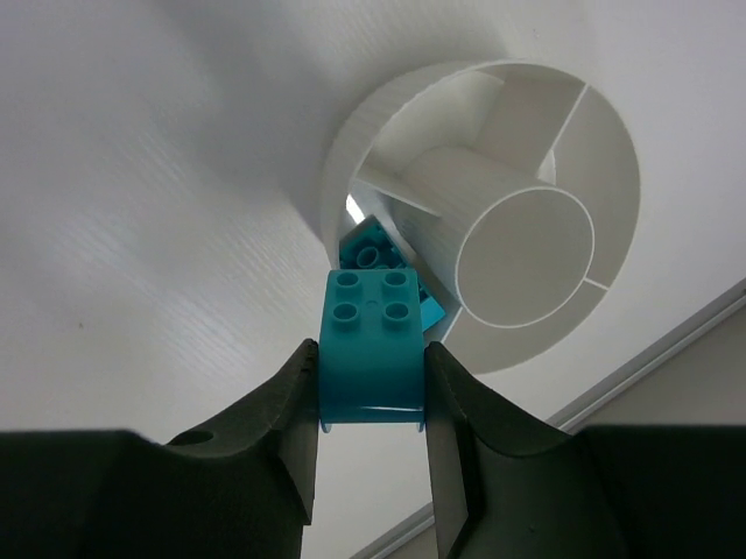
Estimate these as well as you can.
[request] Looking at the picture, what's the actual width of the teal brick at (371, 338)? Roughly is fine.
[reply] 3 cm
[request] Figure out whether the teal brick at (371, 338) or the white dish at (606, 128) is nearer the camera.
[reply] the teal brick
